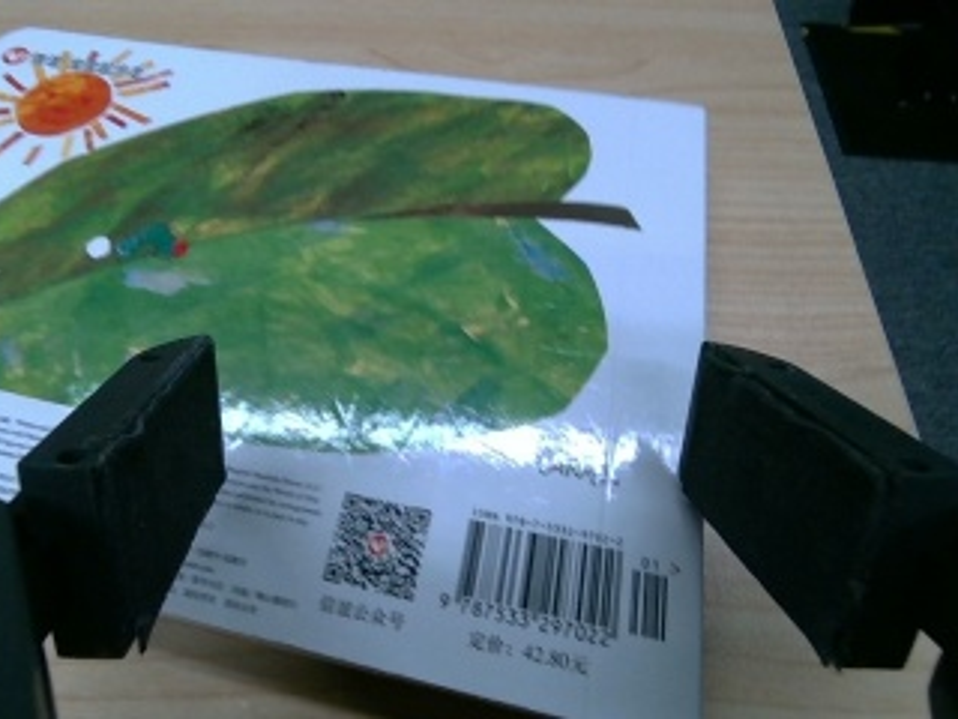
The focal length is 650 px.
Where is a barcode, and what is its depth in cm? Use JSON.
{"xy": [546, 576], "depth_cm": 9.9}
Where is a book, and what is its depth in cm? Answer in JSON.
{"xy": [423, 235], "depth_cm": 13.5}
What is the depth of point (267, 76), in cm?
16.3
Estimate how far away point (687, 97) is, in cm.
16.8
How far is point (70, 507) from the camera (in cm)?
6.1
